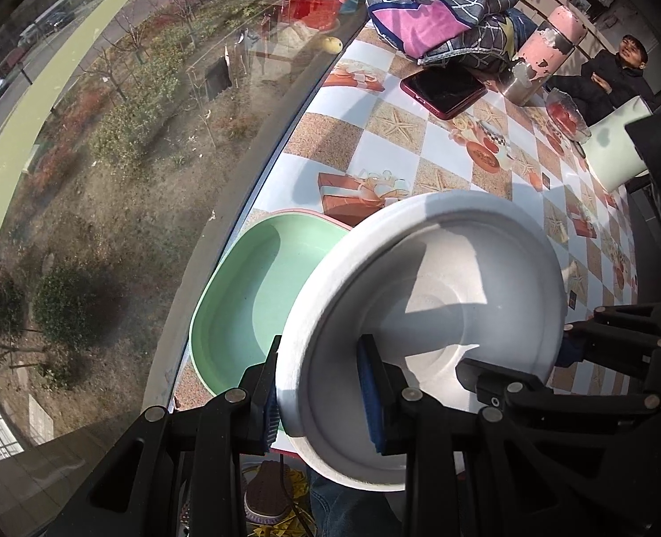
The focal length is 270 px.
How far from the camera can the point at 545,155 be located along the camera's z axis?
290 mm

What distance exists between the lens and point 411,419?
0.07 m

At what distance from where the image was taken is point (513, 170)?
26.2cm

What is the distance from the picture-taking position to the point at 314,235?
17.9 cm

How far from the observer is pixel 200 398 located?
165 mm

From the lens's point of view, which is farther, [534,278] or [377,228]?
[534,278]

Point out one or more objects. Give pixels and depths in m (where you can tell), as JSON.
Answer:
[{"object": "red phone", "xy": [444, 90], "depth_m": 0.261}, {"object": "round white plate", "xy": [424, 292], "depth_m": 0.128}, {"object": "pale green cup", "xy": [615, 145]}, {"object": "window pane", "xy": [251, 159]}, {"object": "pink flask", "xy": [539, 57]}, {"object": "checked tablecloth", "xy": [402, 150], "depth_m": 0.236}]

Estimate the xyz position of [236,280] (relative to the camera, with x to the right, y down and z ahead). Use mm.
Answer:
(-59, 8, 165)

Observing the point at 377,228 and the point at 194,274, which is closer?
the point at 377,228

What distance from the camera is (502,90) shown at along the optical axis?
302 millimetres

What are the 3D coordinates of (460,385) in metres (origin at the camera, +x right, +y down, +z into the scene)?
(0.073, 0.065, 0.131)

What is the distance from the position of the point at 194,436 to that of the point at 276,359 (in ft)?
0.14

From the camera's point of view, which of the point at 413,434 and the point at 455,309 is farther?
the point at 455,309

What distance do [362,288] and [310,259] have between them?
7.9 cm

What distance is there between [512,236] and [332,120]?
19.4cm

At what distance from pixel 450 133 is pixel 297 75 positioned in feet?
2.18

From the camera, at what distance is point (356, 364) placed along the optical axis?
0.12m

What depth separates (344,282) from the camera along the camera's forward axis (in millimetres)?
88
